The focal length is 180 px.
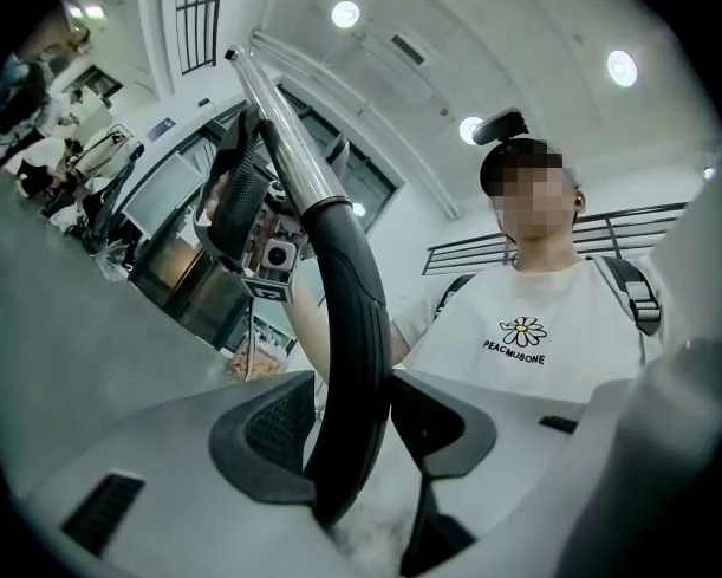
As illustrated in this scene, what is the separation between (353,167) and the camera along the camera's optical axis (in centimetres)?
346.9

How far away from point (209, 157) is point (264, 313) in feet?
9.440

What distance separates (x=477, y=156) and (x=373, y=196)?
2.469 m

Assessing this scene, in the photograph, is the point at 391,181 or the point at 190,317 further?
the point at 391,181

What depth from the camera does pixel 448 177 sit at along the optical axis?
364.8cm

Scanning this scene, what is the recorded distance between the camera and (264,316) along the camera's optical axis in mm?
2636

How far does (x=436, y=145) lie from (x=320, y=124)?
2.577 meters

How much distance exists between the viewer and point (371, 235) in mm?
3234

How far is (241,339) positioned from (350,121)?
15.060 ft

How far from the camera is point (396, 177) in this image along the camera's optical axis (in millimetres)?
3670

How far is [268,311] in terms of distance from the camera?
2.670 m

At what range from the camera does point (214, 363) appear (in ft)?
6.290

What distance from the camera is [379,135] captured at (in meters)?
3.112

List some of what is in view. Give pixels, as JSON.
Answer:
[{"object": "black handle", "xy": [349, 304]}]

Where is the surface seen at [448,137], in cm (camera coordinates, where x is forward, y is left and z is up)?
(285.8, -185.6, 313.6)

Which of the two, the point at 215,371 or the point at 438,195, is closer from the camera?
the point at 215,371

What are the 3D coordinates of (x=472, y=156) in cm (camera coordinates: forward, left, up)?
(296.8, -240.7, 281.2)

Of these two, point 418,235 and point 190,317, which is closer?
point 190,317
